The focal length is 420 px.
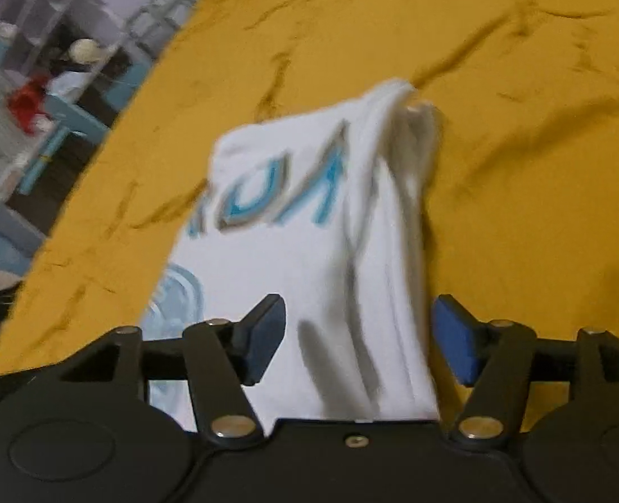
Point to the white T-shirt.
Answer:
(333,227)

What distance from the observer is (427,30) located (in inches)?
14.23

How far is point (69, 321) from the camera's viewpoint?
541mm

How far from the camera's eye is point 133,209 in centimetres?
62.8

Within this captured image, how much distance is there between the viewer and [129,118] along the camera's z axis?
1023mm

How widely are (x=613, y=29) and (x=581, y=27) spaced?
2.7cm

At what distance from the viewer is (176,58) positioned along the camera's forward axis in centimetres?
114.7

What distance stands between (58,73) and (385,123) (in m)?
2.712

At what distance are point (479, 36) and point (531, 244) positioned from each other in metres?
0.221

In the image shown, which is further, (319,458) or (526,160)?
(526,160)

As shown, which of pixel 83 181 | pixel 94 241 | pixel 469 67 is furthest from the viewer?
pixel 83 181

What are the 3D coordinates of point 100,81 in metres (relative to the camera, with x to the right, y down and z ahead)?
(-1.072, -0.815, 1.802)

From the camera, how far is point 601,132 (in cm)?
17.5

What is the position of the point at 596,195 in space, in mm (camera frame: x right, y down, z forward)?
(133, -24, 161)

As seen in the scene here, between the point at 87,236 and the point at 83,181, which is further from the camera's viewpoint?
the point at 83,181

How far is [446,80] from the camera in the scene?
29.8cm

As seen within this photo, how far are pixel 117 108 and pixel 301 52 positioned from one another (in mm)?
1744

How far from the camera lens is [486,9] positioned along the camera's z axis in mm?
313
